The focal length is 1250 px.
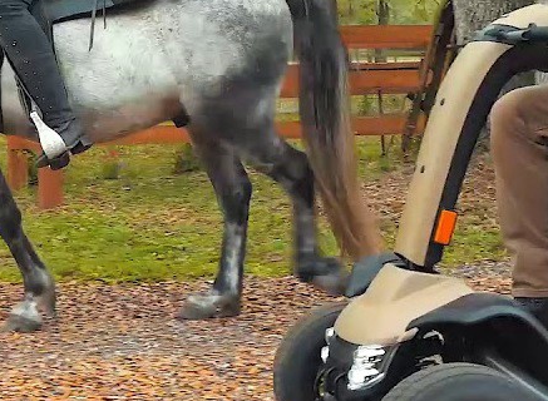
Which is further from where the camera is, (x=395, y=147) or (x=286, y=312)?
(x=395, y=147)

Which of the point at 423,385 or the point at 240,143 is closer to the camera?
the point at 423,385

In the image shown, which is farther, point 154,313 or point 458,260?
point 458,260

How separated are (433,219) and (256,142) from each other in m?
2.70

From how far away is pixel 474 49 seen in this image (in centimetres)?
317

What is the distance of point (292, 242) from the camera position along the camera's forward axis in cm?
594

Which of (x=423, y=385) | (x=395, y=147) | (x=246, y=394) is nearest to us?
(x=423, y=385)

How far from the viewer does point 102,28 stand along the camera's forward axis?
5489 millimetres

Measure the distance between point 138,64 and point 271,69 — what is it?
2.06 ft

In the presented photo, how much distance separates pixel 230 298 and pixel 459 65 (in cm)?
293

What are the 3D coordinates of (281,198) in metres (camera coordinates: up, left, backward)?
(0.02, -0.06, -10.13)

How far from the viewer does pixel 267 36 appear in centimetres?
571

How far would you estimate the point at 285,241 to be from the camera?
824 centimetres

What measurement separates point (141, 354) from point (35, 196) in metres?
5.03

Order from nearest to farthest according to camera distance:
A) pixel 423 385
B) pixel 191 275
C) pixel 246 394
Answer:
1. pixel 423 385
2. pixel 246 394
3. pixel 191 275

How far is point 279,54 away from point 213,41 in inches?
13.2

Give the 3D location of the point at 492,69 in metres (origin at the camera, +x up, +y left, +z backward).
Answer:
(0.33, -0.55, -3.14)

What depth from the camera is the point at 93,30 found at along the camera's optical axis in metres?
5.47

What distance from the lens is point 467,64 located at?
124 inches

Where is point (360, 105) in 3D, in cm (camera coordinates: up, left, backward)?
(108, -99, -1426)

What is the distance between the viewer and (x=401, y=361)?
3189mm

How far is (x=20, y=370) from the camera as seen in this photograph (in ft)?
15.9

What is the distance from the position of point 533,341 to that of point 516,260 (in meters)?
0.56
